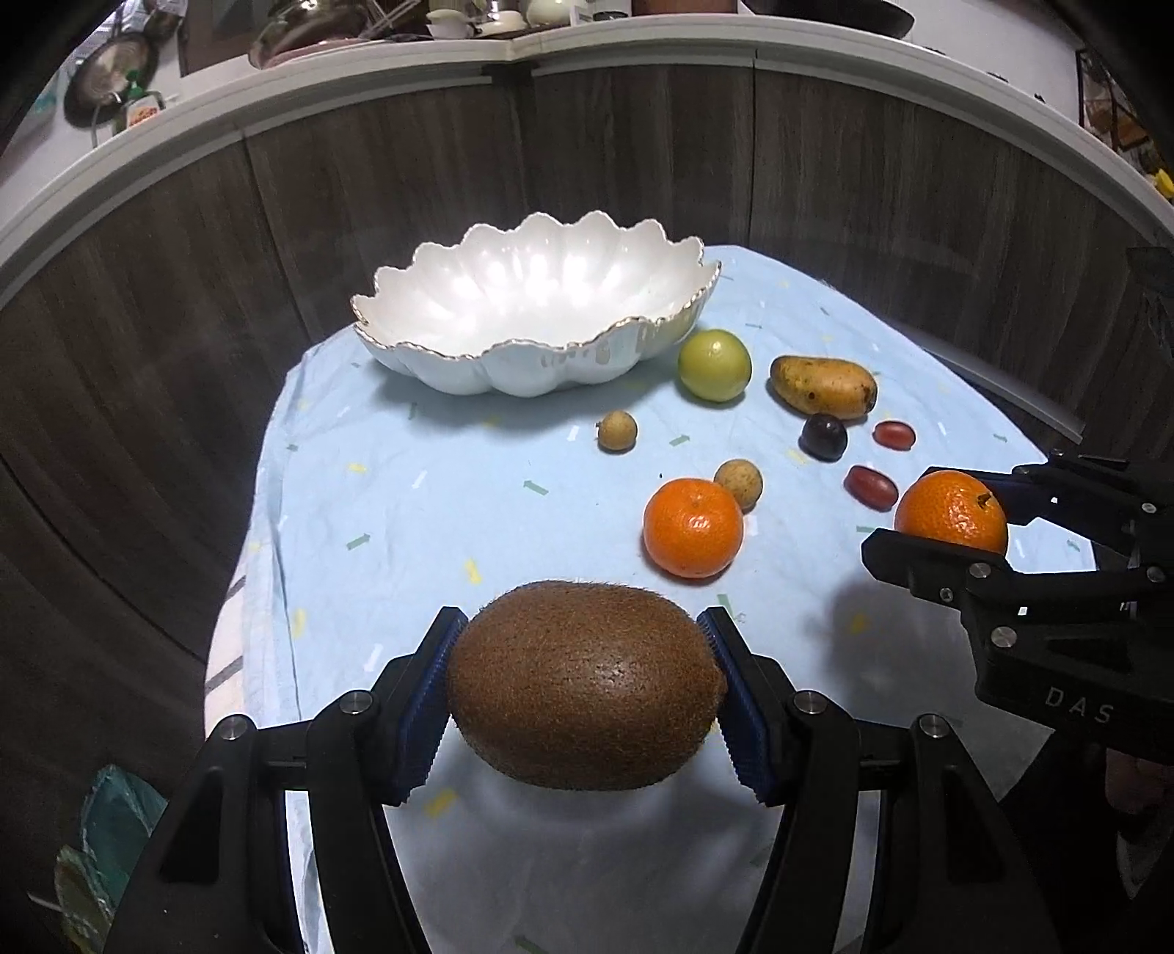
Q: In this gripper camera view, is the orange seen at 690,518 too wide to fit between fingers that open to 0.09m?
A: no
Q: Looking at the frame, which way is the orange seen at 690,518 from the white scalloped bowl seen at 532,310, up or down?
A: down
Q: Down or up in the picture: which way must the brown kiwi go to end up at the white scalloped bowl seen at 532,310?
A: up
Q: The white scalloped bowl seen at 532,310 is fixed in place. Closer to the camera or farther from it: which way does the brown kiwi have to go to reach it?
A: farther
Q: is the brown kiwi closer to the camera than the orange seen at 690,518 or farther? one word please
A: closer
